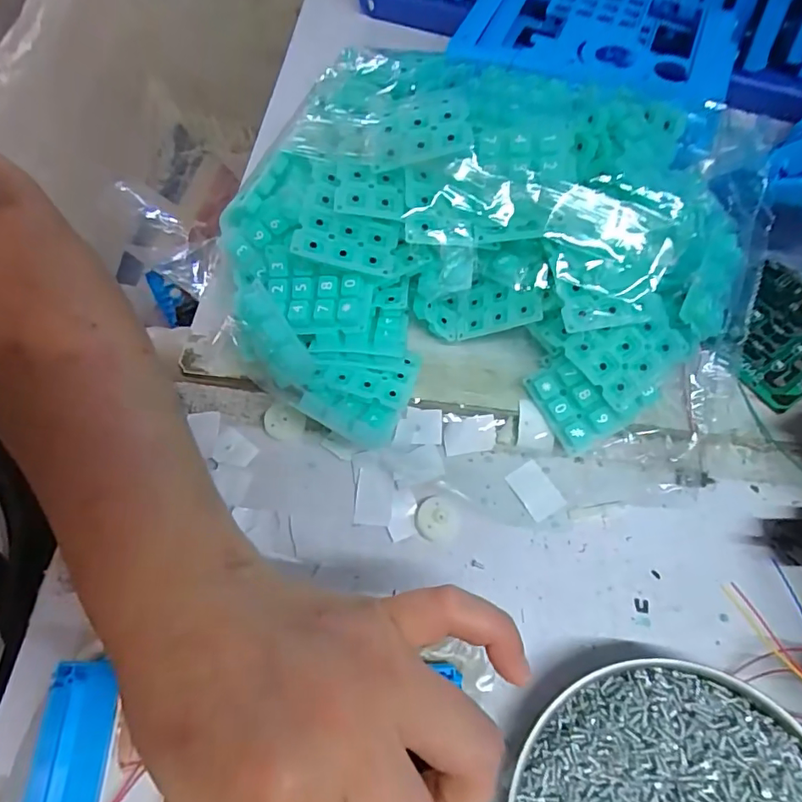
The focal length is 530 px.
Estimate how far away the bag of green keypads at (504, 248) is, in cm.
29.5
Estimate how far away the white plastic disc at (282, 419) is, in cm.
30.6
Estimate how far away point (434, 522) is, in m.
0.279
